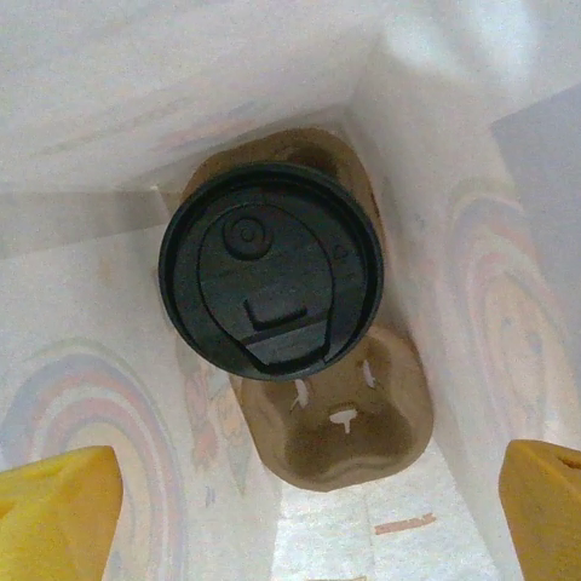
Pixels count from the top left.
Towing the takeout coffee at (x=272, y=271) and the brown cardboard carrier at (x=344, y=424) away from the lens together, is the brown cardboard carrier at (x=344, y=424) the trailing one?
no
If the camera moved only as far as the brown cardboard carrier at (x=344, y=424) is away, would it still fall short of the takeout coffee at (x=272, y=271)?
no
In standard image coordinates, where y grows downward, which of the brown cardboard carrier at (x=344, y=424) or the takeout coffee at (x=272, y=271) has the smaller y value?
the takeout coffee
